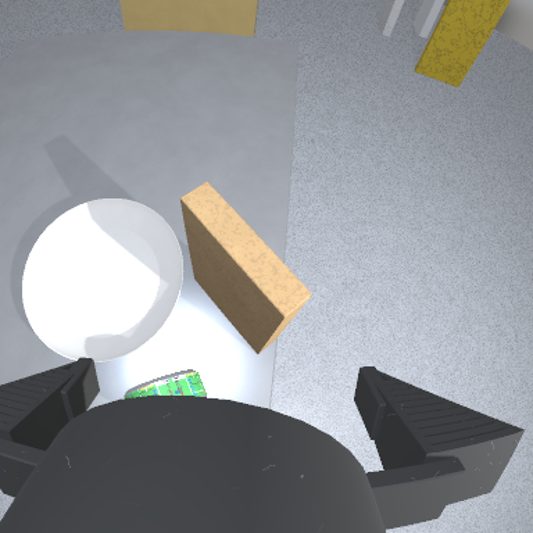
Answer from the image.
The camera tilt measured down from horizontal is 66 degrees.
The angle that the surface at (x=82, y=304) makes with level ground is 0 degrees.
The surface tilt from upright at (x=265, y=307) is 1 degree.
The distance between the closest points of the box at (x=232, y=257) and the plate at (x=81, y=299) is 0.011 m.
